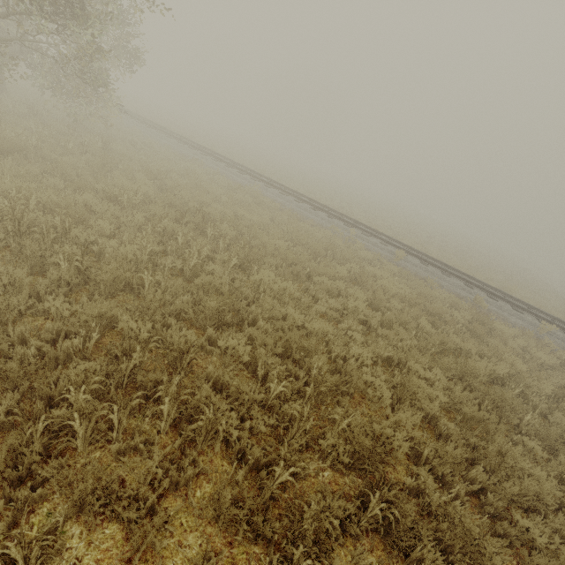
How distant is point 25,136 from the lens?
28.7 feet

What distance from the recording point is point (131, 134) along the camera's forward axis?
1647 centimetres

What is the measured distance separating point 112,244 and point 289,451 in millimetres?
5181

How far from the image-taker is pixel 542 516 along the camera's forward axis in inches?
157

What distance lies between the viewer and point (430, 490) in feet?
12.1

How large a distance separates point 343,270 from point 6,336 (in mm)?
7915

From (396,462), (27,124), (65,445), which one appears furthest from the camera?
(27,124)

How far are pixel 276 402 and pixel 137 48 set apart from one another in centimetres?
1756

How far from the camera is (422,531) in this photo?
302 cm

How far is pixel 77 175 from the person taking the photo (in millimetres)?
9078

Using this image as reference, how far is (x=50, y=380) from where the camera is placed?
3.19m

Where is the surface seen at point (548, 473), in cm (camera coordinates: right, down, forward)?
(443, 318, 470)

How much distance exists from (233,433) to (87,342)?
2302 mm

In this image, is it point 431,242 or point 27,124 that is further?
point 431,242

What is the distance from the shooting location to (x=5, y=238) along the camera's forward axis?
4957mm

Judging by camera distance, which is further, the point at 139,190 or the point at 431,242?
the point at 431,242

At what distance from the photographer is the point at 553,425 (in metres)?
6.23

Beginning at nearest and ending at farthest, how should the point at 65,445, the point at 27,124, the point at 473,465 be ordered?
the point at 65,445 → the point at 473,465 → the point at 27,124

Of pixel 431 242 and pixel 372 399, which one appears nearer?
pixel 372 399

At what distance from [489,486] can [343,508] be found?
2.54m

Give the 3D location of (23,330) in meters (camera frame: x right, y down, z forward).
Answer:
(-3.23, 0.60, 3.52)

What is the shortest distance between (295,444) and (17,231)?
5.84 metres

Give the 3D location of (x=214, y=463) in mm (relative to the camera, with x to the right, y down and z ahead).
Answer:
(-790, 2122, 3305)
